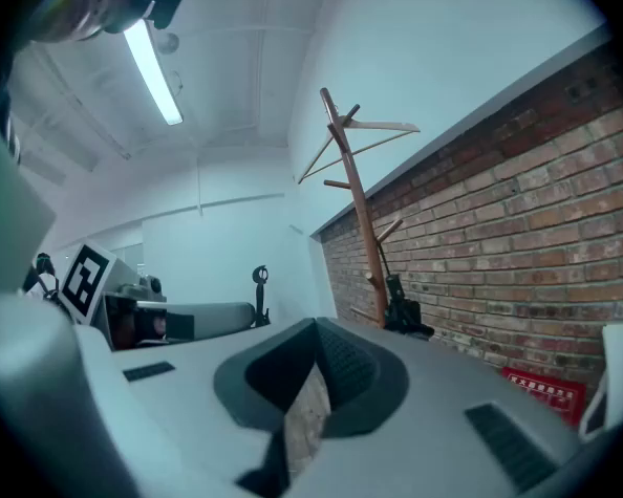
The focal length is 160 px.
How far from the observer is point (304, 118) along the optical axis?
1.470 m

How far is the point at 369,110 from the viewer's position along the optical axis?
0.587m

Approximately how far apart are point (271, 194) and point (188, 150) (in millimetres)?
1760

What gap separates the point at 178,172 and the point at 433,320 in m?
3.462

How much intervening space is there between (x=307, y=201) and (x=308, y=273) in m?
0.983

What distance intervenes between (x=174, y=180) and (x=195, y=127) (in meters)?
0.907

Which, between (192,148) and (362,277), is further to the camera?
(192,148)

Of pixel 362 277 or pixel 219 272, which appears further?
pixel 219 272

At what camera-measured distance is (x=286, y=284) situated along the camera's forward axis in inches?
84.71

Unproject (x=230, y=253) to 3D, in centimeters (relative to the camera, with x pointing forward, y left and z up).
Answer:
(204.3, 111.8, -6.6)

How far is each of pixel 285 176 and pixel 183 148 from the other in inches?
77.16

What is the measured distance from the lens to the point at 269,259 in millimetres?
2147

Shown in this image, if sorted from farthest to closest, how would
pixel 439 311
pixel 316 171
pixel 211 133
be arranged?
pixel 211 133 > pixel 439 311 > pixel 316 171

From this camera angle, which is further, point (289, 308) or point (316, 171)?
point (289, 308)

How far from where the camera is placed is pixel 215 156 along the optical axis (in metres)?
2.121

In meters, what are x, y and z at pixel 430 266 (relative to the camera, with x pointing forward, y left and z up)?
(0.663, -0.576, -0.093)

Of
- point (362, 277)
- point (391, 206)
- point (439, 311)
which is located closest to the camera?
point (439, 311)

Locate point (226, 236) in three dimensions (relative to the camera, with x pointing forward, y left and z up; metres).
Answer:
(2.053, 1.196, 0.167)

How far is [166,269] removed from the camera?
1797 mm

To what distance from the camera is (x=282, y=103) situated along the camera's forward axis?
170.6 centimetres

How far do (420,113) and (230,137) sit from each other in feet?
9.467

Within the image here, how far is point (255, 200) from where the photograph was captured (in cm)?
220.5

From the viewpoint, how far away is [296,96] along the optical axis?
154.3 cm
